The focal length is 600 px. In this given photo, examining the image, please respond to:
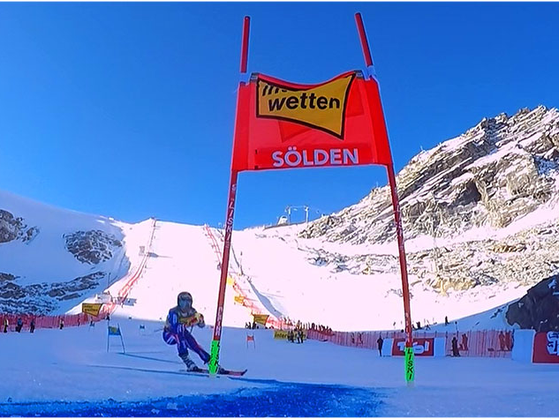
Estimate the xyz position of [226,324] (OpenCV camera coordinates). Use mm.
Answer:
(-3803, 8194, 42543)

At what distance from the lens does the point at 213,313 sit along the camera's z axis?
44.6m

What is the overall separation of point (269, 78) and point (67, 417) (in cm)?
658

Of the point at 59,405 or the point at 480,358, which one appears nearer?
the point at 59,405

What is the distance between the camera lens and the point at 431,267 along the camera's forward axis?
2471 inches

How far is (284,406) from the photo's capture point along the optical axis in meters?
7.69

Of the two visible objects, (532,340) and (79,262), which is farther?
(79,262)

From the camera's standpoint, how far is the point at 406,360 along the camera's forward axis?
10016 millimetres

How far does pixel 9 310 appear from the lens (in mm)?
49913

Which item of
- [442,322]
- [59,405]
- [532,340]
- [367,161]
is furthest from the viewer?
[442,322]

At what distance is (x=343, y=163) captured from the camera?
10107mm

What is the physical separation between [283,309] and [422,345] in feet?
93.5

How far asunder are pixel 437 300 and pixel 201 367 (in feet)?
140

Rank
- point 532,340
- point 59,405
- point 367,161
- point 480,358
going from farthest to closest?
1. point 480,358
2. point 532,340
3. point 367,161
4. point 59,405

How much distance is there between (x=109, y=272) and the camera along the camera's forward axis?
6474 centimetres

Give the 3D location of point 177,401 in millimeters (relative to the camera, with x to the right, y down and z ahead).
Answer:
(-1326, 2508, 7727)

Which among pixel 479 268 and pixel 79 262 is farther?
pixel 79 262

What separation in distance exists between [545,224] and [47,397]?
79390 millimetres

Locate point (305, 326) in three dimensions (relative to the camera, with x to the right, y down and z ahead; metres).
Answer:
(1.81, 8.41, 43.01)

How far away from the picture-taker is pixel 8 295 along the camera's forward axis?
54.8 metres

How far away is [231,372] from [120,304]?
39229mm

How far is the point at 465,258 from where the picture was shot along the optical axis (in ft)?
208

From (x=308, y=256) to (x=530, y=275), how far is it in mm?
33418
